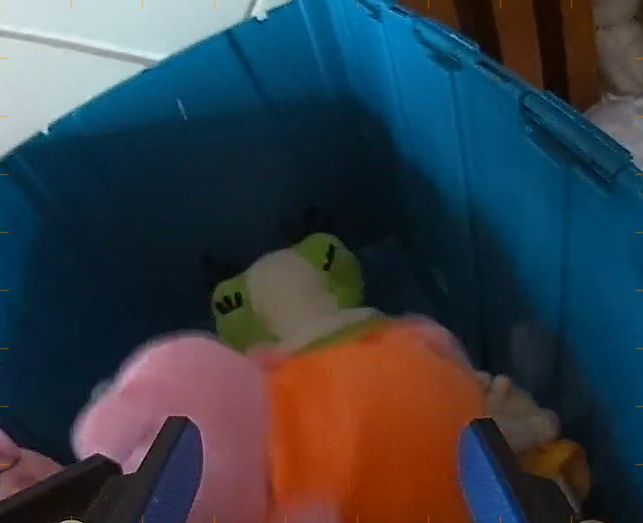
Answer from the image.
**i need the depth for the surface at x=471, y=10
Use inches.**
28.6 inches

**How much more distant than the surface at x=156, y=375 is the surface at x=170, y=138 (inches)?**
9.5 inches

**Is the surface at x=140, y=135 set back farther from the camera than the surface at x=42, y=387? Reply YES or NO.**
YES

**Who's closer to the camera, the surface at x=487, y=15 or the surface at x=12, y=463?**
The surface at x=12, y=463

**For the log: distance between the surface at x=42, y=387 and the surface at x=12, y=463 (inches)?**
6.3 inches

